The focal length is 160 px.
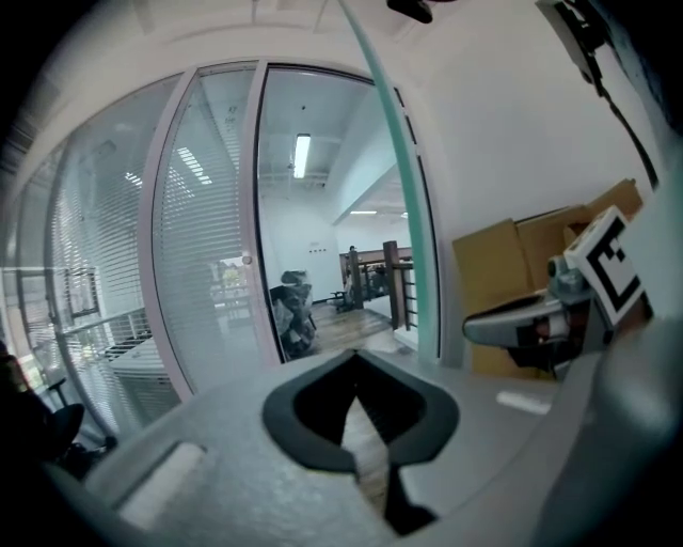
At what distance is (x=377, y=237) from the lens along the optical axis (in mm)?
4153

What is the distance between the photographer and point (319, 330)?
2.393m

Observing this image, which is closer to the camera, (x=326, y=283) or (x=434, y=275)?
(x=434, y=275)

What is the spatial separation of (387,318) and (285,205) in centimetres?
355.9

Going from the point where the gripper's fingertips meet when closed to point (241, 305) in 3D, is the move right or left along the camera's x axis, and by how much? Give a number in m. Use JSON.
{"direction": "left", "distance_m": 0.363}

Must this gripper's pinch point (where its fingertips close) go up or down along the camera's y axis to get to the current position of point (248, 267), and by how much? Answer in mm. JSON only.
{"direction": "up", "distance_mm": 64}

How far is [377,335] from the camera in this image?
6.711 ft

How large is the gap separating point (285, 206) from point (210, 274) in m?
3.889

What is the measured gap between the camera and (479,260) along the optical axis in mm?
565

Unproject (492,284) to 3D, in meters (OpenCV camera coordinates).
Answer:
(0.594, 0.057, 0.516)

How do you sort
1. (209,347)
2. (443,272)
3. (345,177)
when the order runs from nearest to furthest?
(209,347), (443,272), (345,177)

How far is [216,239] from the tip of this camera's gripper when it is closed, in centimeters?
58.3

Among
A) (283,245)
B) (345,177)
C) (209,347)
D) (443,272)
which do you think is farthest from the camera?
(283,245)

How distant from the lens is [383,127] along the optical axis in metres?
1.652

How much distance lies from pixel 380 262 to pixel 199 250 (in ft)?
12.115

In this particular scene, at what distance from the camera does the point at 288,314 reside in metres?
1.389

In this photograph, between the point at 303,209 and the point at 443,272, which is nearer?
the point at 443,272

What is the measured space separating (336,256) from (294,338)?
9.492ft

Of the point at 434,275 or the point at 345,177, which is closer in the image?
the point at 434,275

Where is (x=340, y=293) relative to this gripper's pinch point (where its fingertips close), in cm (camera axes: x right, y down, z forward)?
(-11.5, 44.6, 341.4)

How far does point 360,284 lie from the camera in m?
3.333

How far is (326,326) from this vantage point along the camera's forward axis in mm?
2548

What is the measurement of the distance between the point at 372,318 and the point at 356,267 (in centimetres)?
111.9

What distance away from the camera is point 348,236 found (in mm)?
4071

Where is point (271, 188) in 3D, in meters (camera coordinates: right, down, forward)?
(-1.869, -2.073, 3.578)

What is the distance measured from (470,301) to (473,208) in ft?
1.793

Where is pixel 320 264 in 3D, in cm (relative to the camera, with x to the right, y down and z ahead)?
(-64.4, -16.3, 407.5)
